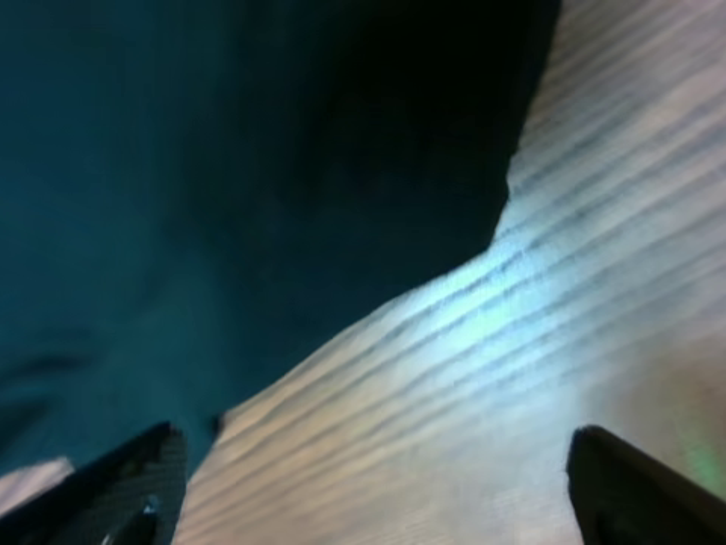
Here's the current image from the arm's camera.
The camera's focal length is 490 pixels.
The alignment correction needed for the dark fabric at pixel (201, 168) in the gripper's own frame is 47 mm to the left and 42 mm up.
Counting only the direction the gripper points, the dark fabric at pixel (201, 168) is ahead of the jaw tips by 58 mm.
